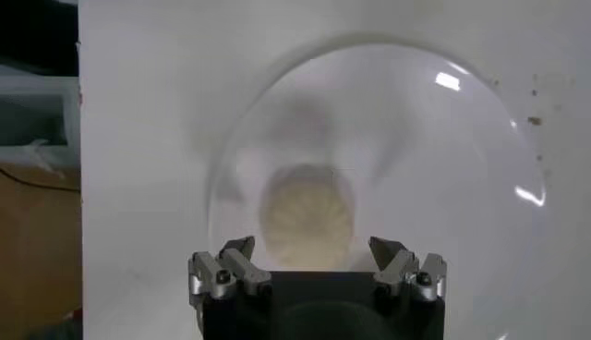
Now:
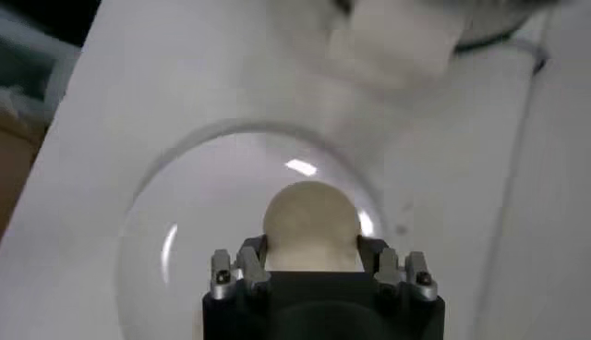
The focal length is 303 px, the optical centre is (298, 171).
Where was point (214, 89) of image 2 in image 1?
[250, 25]
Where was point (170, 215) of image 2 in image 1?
[257, 198]
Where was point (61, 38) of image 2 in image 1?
[60, 74]
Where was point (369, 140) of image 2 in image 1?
[462, 21]
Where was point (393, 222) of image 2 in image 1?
[526, 114]
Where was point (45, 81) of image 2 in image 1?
[62, 125]
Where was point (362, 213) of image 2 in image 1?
[487, 115]
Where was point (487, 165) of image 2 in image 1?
out of view
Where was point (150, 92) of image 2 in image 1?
[175, 58]
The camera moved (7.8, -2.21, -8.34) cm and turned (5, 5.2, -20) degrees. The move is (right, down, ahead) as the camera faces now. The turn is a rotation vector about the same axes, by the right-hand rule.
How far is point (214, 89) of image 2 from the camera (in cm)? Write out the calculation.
Same point in image 1: (250, 25)
Lens distortion: small
Without the rotation = (250, 25) rotated by (-5, -5.2, 20) degrees = (272, 43)
Shift in x = 272 − 214 = 58 px
Pixels from centre = 272 − 298 = -26 px
Depth = (focal length × move right − pixels from centre × move ahead) ÷ shift = (303 × 7.8 − (-26) × (-8.34)) ÷ 58 = (2363.4 − 216.84) ÷ 58 = 2146.56 ÷ 58 = 37.0 cm
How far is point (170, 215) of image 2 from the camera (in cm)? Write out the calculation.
Same point in image 1: (257, 198)
Lens distortion: small
Without the rotation = (257, 198) rotated by (-5, -5.2, 20) degrees = (217, 204)
Shift in x = 217 − 170 = 47 px
Pixels from centre = 217 − 298 = -81 px
Depth = (focal length × move right − pixels from centre × move ahead) ÷ shift = (303 × 7.8 − (-81) × (-8.34)) ÷ 47 = (2363.4 − 675.54) ÷ 47 = 1687.86 ÷ 47 = 35.9 cm
